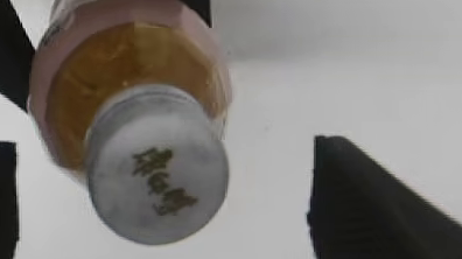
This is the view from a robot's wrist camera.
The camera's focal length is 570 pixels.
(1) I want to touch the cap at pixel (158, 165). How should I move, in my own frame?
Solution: 0.002 meters to the left, 0.008 meters up, 0.005 meters back
